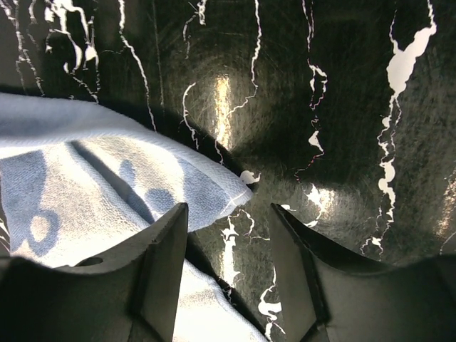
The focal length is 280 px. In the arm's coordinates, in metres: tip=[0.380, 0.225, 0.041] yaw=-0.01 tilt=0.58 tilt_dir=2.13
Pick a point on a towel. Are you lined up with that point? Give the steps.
Towel: pixel (87, 177)
Spot straight below the gripper: (239, 193)
Offset right in the image ≈ -0.106 m
Offset up in the image ≈ 0.001 m
Image right, in the arm's axes = (cos(yaw), sin(yaw)) = (cos(-0.01), sin(-0.01)) = (1.000, -0.010)
Image up, in the arm's axes = (-sin(yaw), cos(yaw)) = (0.010, 1.000)
Move = offset right * image right + offset up * image up = -0.106 * (1.000, -0.010) + 0.001 * (0.010, 1.000) = (-0.106, 0.002) m
Target = tip + move = (0.380, 0.225) + (-0.106, 0.002) = (0.274, 0.227) m
Distance to move = sqrt((-0.106)^2 + 0.002^2) = 0.106 m
Lined up (within 0.02 m)? 0.106 >= 0.02, so no
